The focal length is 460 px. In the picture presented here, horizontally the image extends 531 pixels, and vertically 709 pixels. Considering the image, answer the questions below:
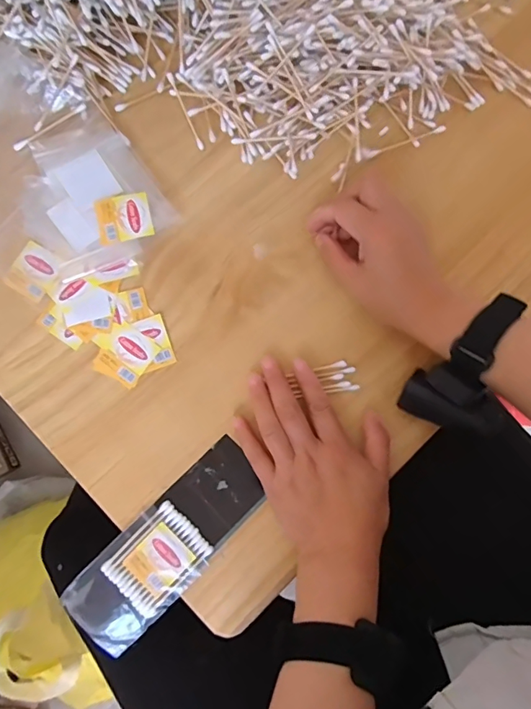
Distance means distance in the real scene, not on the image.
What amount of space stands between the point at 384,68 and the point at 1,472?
0.835 meters

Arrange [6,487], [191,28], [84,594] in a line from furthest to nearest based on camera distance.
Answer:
[6,487]
[191,28]
[84,594]

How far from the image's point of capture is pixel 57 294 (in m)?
0.384

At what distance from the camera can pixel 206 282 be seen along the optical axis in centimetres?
38.7

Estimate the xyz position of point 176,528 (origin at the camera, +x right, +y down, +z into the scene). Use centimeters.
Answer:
(-7.0, 13.6, 35.9)

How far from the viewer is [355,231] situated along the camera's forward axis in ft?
1.142

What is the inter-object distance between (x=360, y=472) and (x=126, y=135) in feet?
1.138

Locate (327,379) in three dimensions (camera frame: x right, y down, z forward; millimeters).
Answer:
(50, 21, 374)

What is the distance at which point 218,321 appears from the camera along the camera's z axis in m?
0.385

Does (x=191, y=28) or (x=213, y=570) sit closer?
(x=213, y=570)

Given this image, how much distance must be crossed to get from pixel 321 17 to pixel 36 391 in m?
0.382

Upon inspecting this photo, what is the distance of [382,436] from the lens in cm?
35.8

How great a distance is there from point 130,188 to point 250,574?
1.086 ft

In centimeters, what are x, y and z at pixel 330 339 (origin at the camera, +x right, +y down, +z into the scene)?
(5.4, -1.3, 38.0)

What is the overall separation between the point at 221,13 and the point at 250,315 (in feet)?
0.836

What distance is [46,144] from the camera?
1.282ft

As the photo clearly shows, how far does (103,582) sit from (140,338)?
19.2 cm

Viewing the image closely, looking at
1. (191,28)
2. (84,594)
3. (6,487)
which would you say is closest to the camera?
(84,594)

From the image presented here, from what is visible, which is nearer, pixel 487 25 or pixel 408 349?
pixel 408 349

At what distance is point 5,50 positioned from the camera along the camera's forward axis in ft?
1.254

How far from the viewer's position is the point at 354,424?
1.236 feet

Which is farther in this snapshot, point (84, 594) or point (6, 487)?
point (6, 487)

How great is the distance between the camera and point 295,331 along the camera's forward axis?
38.3 centimetres
